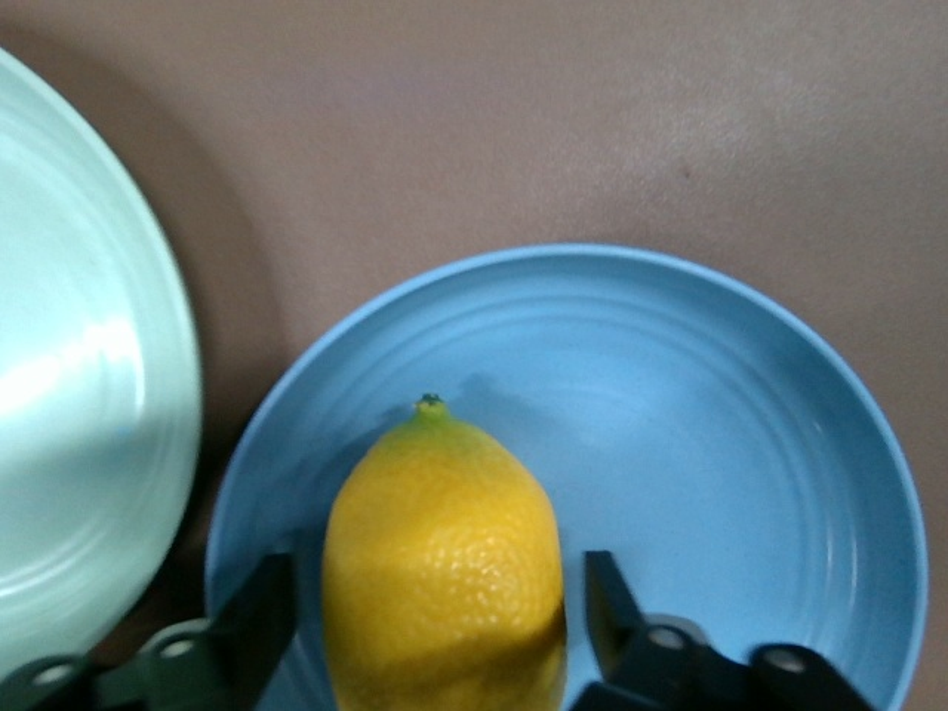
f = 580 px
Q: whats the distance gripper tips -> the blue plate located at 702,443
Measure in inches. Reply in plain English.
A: Measured at the fingertips, my distance to the blue plate located at 702,443 is 3.2 inches.
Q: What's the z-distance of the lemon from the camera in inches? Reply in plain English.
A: Relative to the camera, the lemon sits at a depth of 4.6 inches.
